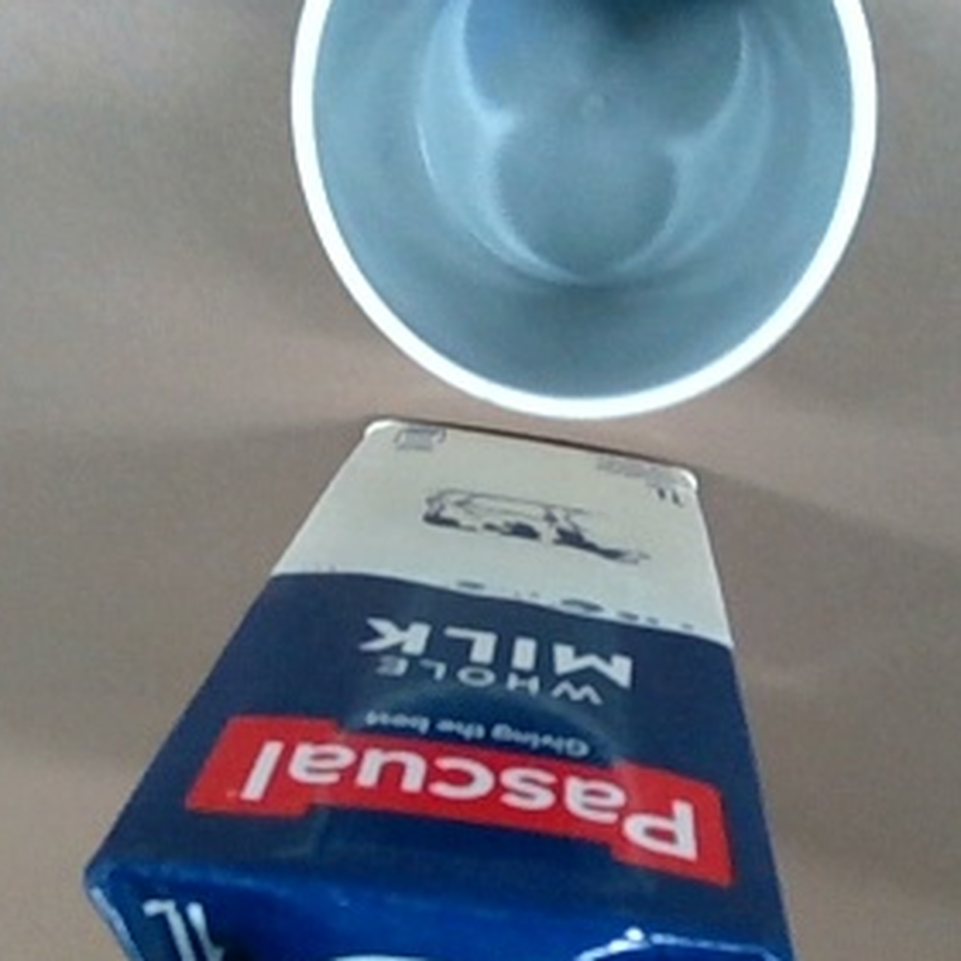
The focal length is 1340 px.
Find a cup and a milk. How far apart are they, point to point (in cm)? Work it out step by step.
Cup: at (585, 111), depth ≈ 27.2 cm
Milk: at (447, 804), depth ≈ 13.4 cm
Gap across the image ≈ 12.9 cm
Depth gap = 27.2 - 13.4 = 13.8 cm
Total distance = √(gap across the image² + depth gap²) = √(12.9² + 13.8²) = 18.9 cm
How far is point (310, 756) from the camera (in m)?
0.139
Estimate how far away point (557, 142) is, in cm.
27.5
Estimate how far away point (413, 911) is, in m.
0.120
